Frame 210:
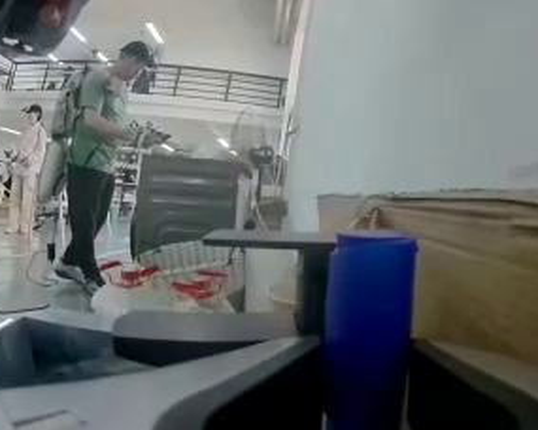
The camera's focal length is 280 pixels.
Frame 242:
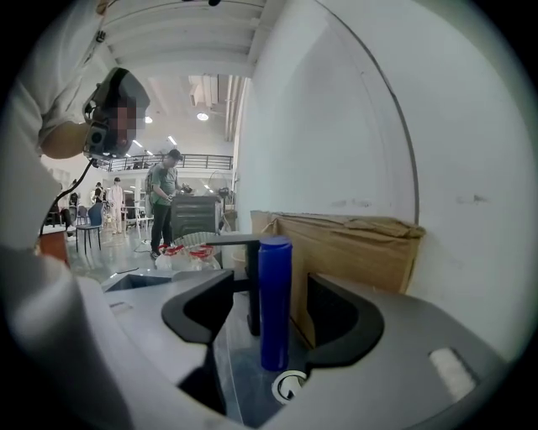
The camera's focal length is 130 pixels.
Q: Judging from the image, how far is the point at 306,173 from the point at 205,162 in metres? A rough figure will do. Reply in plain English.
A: Straight-line distance, the point at 306,173 to the point at 205,162: 7.6 metres.
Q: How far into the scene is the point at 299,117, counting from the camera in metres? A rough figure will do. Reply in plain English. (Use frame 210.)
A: The point at 299,117 has a depth from the camera of 1.9 metres.
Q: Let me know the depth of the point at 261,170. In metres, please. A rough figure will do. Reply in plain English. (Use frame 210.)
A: The photo places the point at 261,170 at a depth of 2.5 metres.
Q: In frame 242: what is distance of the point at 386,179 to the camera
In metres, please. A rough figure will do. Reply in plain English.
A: The range from the camera to the point at 386,179 is 0.1 metres.
